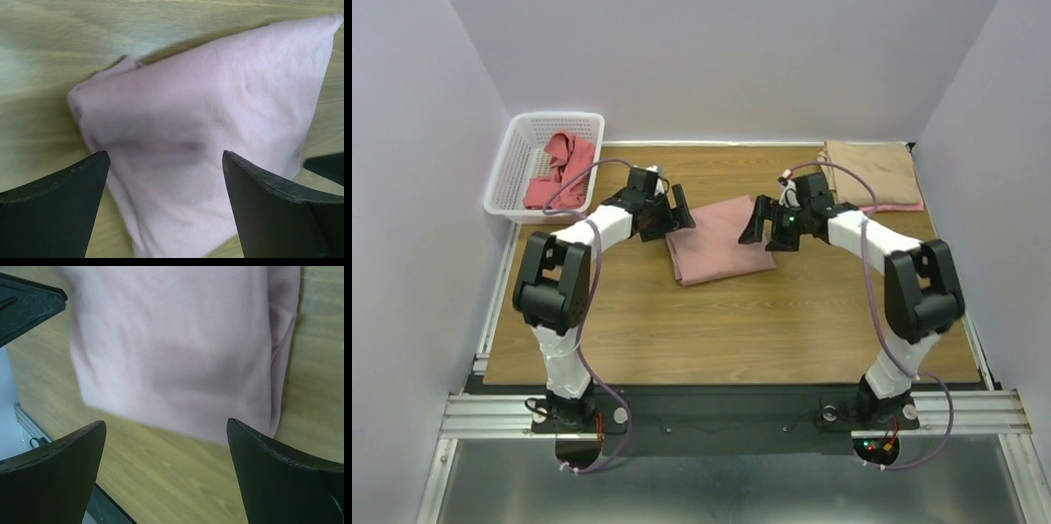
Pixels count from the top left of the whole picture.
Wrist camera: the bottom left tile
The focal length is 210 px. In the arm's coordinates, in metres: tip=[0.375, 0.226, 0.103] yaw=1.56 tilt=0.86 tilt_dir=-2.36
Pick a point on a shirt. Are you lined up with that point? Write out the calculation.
Shirt: pixel (172, 336)
Where the gripper would land, going straight down: (206, 402)
Gap right in the picture ≈ -0.033 m
Gap up in the picture ≈ 0.058 m
Picture right, in the arm's axes = (cos(yaw), sin(yaw)) = (cos(1.56), sin(1.56)) = (0.011, 1.000)
Picture up, in the arm's axes = (-sin(yaw), cos(yaw)) = (-1.000, 0.011)
Move = gap right × picture right + gap up × picture up = -0.033 × (0.011, 1.000) + 0.058 × (-1.000, 0.011) = (-0.058, -0.032) m
New position = tip + move = (0.375, 0.226) + (-0.058, -0.032) = (0.317, 0.194) m
Distance to move = √((-0.058)² + (-0.032)²) = 0.066 m
Lined up (within 0.02 m)? 0.066 ≥ 0.02, so no
